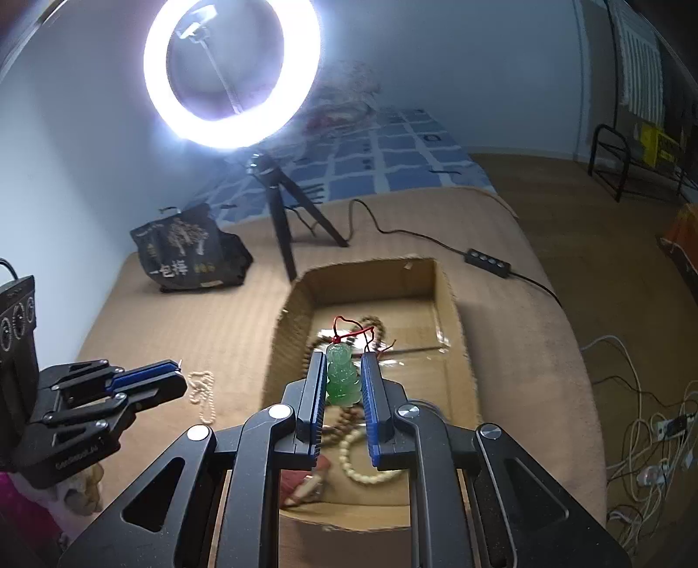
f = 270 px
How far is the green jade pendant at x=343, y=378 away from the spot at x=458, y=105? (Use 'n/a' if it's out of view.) Around 1661mm
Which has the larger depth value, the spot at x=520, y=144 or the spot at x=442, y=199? The spot at x=520, y=144
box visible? Yes
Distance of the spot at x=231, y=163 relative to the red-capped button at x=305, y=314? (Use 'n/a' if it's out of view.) n/a
